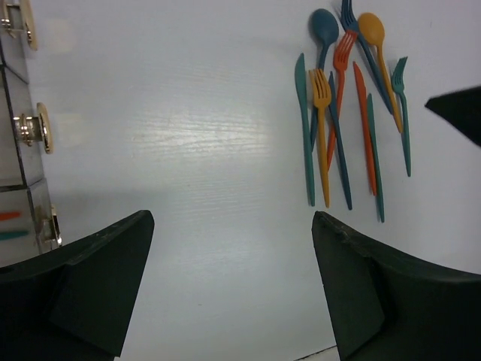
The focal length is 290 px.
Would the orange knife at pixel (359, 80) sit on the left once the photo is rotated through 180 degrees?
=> Yes.
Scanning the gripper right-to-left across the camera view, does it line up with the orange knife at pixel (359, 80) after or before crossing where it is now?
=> Before.
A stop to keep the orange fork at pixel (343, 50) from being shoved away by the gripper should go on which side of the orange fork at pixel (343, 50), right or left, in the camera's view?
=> Right.
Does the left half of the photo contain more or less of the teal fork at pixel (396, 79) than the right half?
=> Less.
